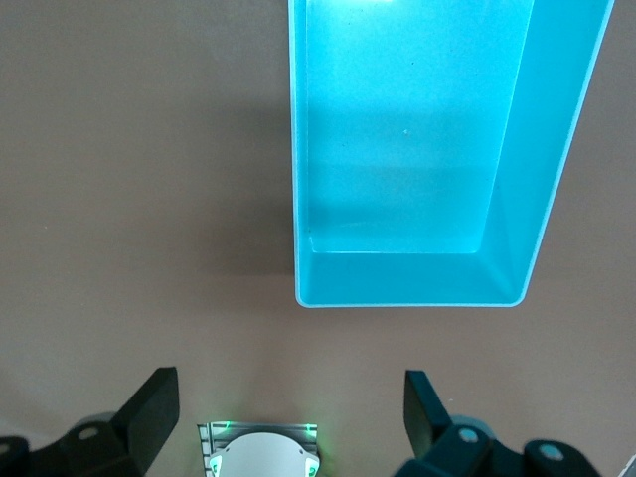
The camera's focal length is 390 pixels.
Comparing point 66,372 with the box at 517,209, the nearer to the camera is the box at 517,209.
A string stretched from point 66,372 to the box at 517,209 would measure 65.0 cm.
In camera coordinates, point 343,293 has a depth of 41.0 cm.
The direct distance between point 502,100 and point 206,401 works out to 58.1 cm.
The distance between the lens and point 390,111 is 41.0 cm.
